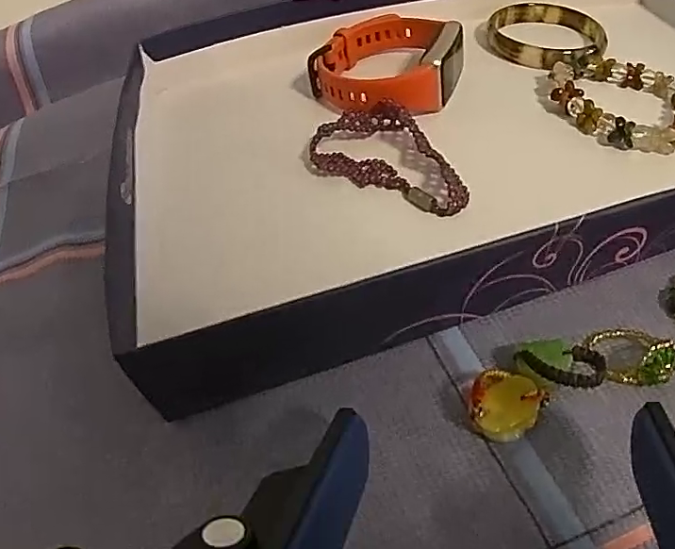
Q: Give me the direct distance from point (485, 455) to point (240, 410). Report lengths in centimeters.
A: approx. 6.5 centimeters
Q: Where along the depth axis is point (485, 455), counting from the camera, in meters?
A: approx. 0.133 meters
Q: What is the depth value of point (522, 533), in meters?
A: approx. 0.118 meters
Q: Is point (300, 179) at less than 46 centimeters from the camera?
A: yes
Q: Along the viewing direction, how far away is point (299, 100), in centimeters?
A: approx. 24.5 centimeters
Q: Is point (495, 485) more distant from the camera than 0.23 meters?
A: no
